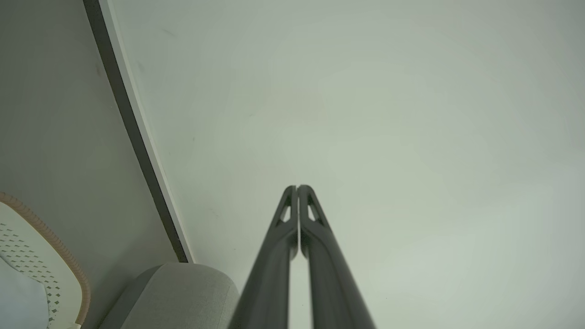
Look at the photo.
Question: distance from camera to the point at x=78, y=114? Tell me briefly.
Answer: 504 millimeters.

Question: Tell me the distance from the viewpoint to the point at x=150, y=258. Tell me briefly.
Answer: Estimated at 767 millimeters.

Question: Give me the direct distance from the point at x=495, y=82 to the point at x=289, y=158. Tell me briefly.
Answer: Around 591 millimeters.

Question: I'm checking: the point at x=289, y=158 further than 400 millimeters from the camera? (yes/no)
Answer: yes

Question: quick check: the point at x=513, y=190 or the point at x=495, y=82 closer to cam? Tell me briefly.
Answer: The point at x=495, y=82, by the look of it.

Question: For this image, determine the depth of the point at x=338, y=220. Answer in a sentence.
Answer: I'd say 813 millimeters.

